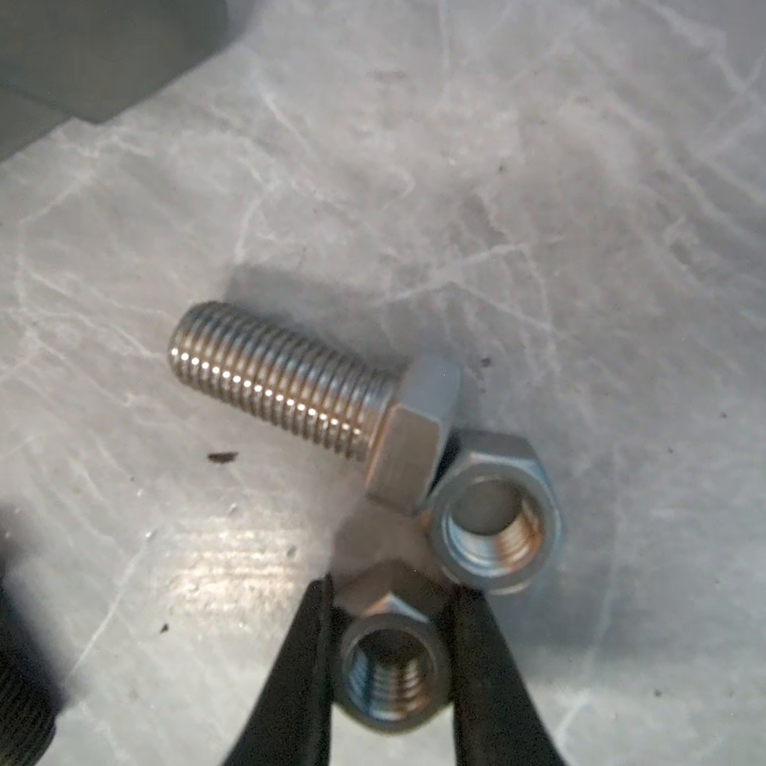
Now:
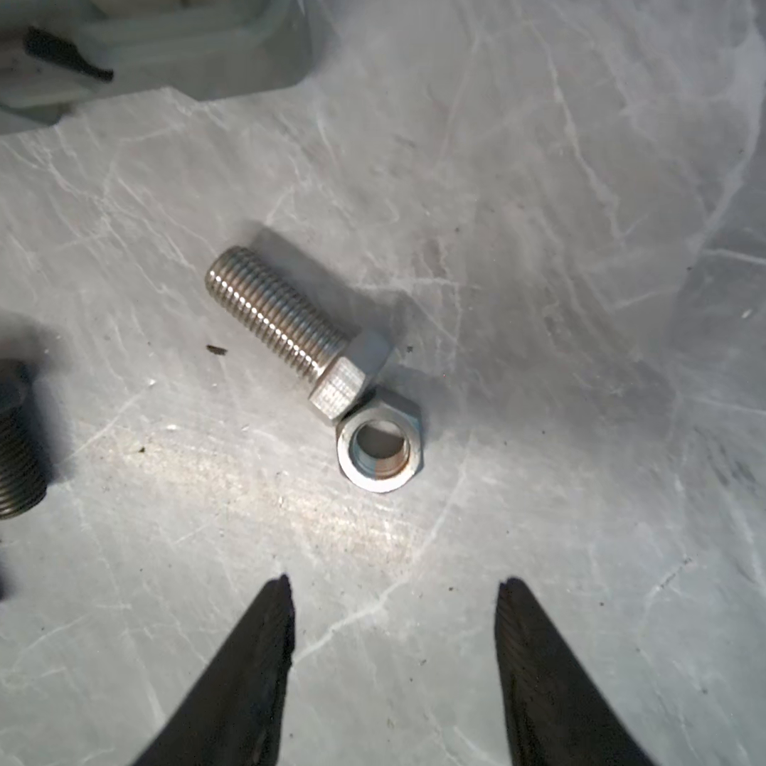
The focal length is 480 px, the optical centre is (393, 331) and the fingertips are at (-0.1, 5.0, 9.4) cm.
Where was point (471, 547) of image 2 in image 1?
[668, 621]
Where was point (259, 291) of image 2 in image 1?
[246, 353]
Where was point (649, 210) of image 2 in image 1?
out of view
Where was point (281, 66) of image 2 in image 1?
[190, 30]
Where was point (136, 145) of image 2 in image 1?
[42, 221]
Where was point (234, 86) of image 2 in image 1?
[137, 81]
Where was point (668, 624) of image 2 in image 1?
out of view
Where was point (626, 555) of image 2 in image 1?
out of view
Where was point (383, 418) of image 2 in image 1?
[481, 475]
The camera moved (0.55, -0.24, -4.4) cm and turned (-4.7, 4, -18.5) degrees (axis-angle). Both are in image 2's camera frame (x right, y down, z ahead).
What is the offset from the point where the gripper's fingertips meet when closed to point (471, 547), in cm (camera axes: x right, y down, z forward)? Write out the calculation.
Same point in image 1: (668, 621)
Lens distortion: small
Without the rotation = (668, 621) rotated by (4.7, -4, 18.5) degrees = (523, 623)
Disparity in y = 623 - 547 = 76 px
Pixels from centre = 623 - 331 = 292 px
Depth = (focal length · move down - pixels from centre · move ahead) / disparity = (480 · (-0.24) - 292 · (-4.4)) / 76 = (-115.2 - (-1284.8)) / 76 = 1169.6 / 76 = 15.4 cm
Right of the camera ≈ 2.5 cm
Down from the camera ≈ 6.5 cm
Offset = (right, down, depth) - fingertips = (2.5, 6.5, 15.4) - (-0.1, 5.0, 9.4) = (2.6, 1.5, 6.0) cm
Between the fingers? no
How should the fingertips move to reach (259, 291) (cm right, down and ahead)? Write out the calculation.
Same point in image 1: (246, 353)
Lens distortion: small
Without the rotation = (246, 353) rotated by (4.7, -4, 18.5) degrees = (215, 260)
Disparity in x = 215 - 259 = -44 px
Pixels from centre = 215 - 393 = -178 px
Depth = (focal length · move right - pixels from centre · move ahead) / disparity = (480 · 0.55 - (-178) · (-4.4)) / (-44) = (264 - 783.2) / (-44) = -519.2 / (-44) = 11.8 cm
Right of the camera = (x - centre x) · depth / focal length = (259 - 393) · 11.8 / 480 = -3.3 cm
Down from the camera = (y - centre y) · depth / focal length = (291 - 331) · 11.8 / 480 = -1.0 cm
Offset = (right, down, depth) - fingertips = (-3.3, -1.0, 11.8) - (-0.1, 5.0, 9.4) = (-3.2, -6.0, 2.4) cm
Between the fingers? no
